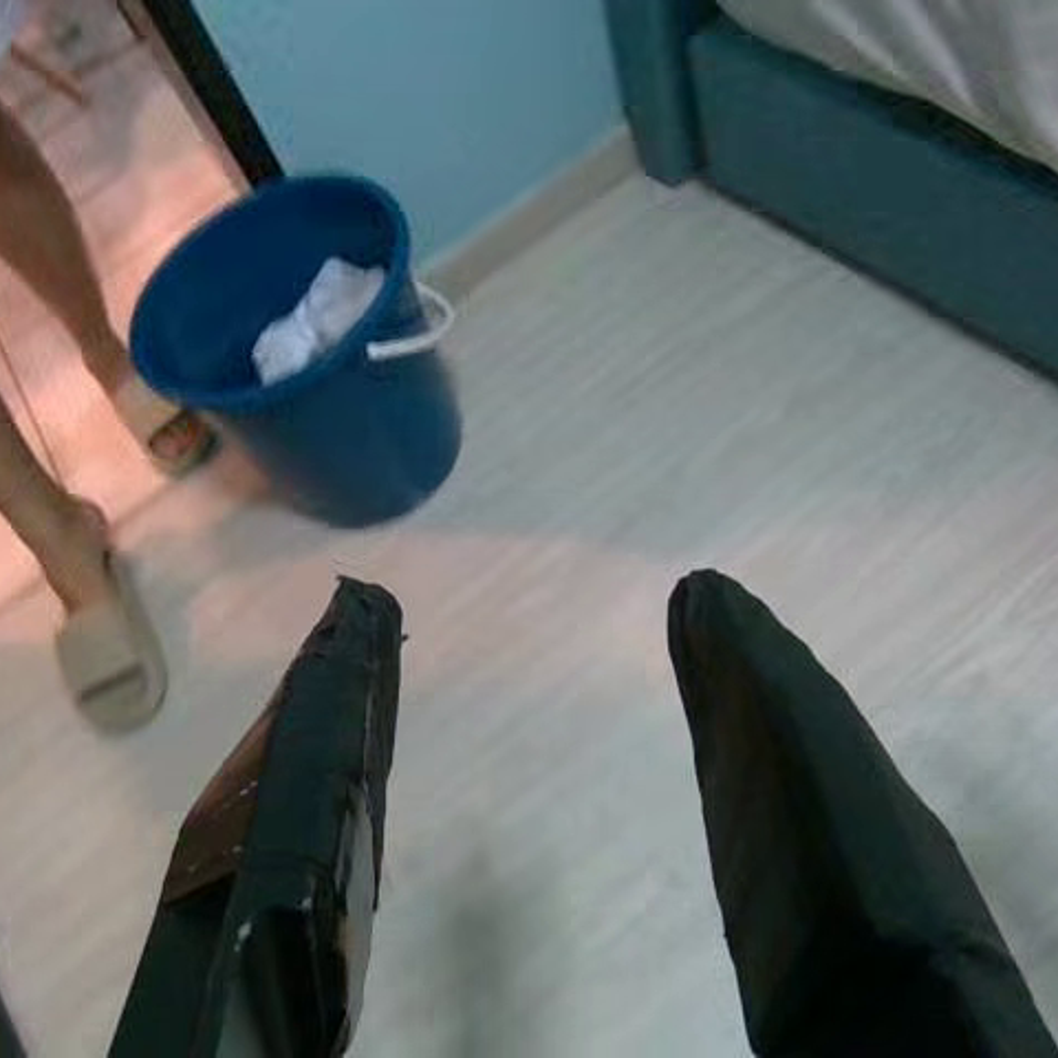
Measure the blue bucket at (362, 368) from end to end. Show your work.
Physical size ≈ 34.3 cm
Edges: (199, 230), (456, 448)
Size in pixels = √((456 − 199)² + (448 − 230)²) = 337 px
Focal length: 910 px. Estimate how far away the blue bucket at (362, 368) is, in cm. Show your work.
Depth = focal length × physical size ÷ size in pixels = 910 × 34.3 ÷ 337 = 92.6 cm
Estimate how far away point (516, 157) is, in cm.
104.4
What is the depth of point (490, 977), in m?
0.720
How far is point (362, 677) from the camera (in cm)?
8.4
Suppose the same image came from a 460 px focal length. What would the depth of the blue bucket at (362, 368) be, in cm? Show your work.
Depth = focal length × physical size ÷ size in pixels = 460 × 34.3 ÷ 337 = 46.8 cm
